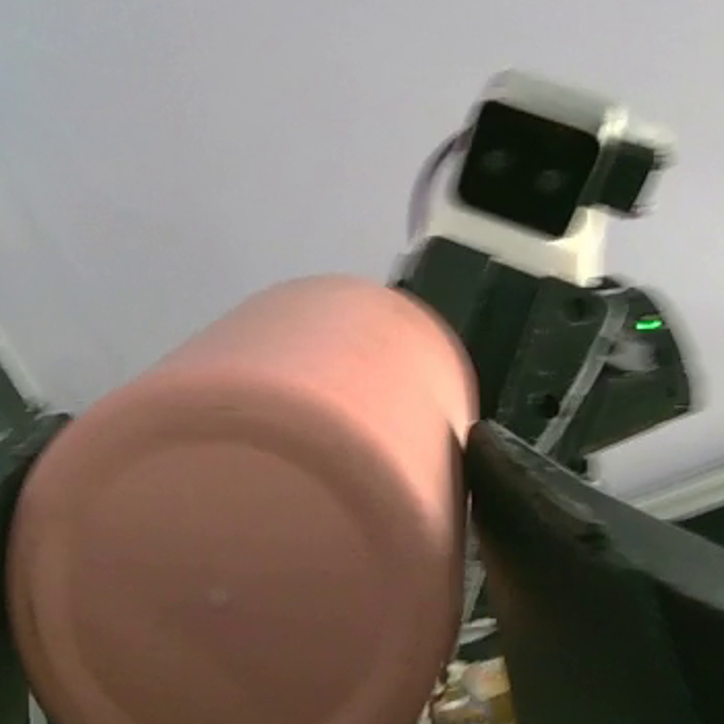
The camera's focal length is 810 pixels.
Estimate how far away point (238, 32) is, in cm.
71.2
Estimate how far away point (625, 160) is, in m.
0.240
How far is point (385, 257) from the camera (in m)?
0.782
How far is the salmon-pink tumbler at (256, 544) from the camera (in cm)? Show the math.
Real span ≈ 5.8 cm
Edge pixels: (13, 525), (459, 560)
Apparent span = √((459 - 13)² + (560 - 525)²) = 447 px
Distance = focal length × real span / apparent span = 810 × 5.8 / 447 = 10.5 cm
